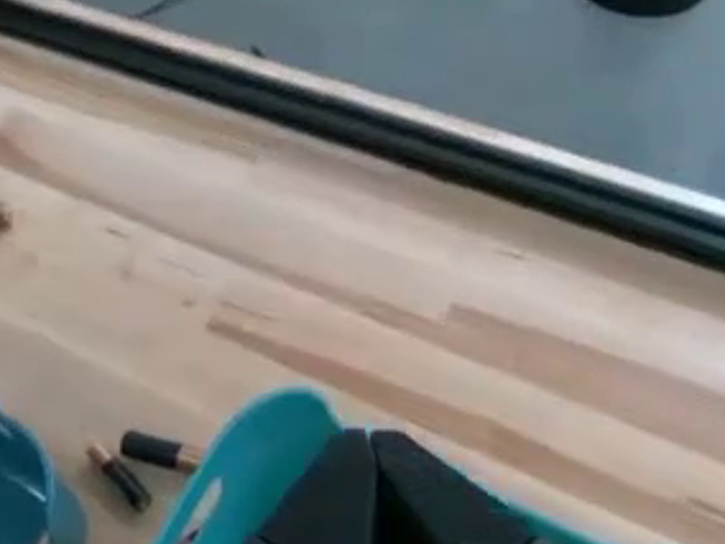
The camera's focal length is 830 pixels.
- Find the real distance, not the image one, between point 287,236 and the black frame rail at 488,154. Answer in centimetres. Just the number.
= 12.4
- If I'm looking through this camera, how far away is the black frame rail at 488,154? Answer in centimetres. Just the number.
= 48.7
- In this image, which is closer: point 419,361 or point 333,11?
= point 419,361
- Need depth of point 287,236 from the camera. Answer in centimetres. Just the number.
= 48.4
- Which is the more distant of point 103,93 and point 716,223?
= point 103,93
